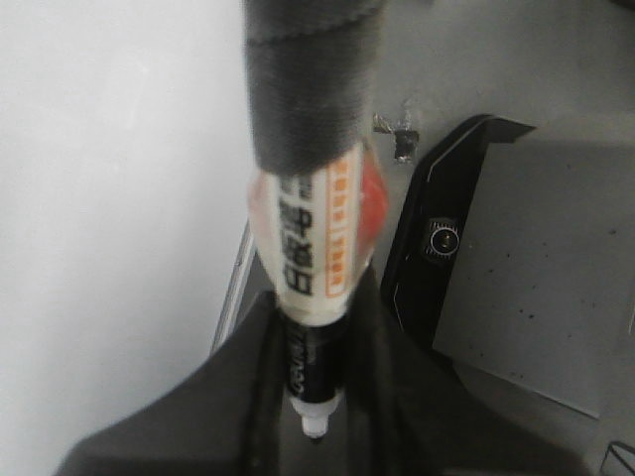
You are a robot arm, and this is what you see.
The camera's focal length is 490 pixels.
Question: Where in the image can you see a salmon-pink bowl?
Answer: No salmon-pink bowl in view

